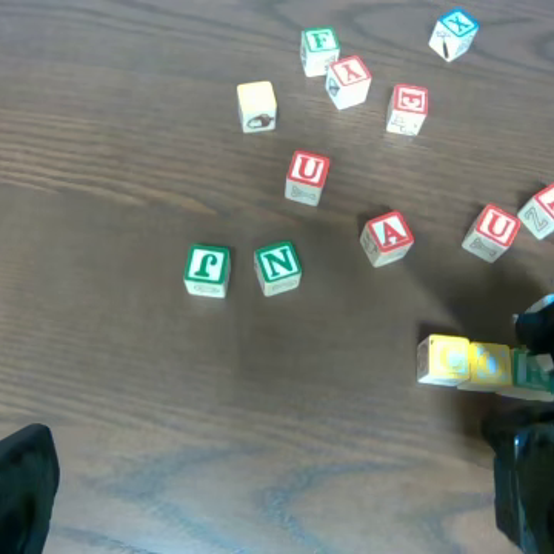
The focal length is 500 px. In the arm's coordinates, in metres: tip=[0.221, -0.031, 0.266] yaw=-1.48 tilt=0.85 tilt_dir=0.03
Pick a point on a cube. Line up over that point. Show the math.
Cube: at (387, 236)
Going straight down, the gripper lands at: (254, 476)
Error right in the picture ≈ 0.098 m
Error up in the picture ≈ 0.175 m
Picture right, in the arm's axes = (cos(yaw), sin(yaw)) = (cos(-1.48), sin(-1.48)) = (0.091, -0.996)
Picture up, in the arm's axes = (-sin(yaw), cos(yaw)) = (0.996, 0.091)
Move = error right × picture right + error up × picture up = 0.098 × (0.091, -0.996) + 0.175 × (0.996, 0.091) = (0.183, -0.082) m
Target = tip + move = (0.221, -0.031) + (0.183, -0.082) = (0.404, -0.113) m
Length of the move = √(0.183² + (-0.082)²) = 0.201 m
Lined up before the move (within 0.02 m)? 0.201 ≥ 0.02, so no
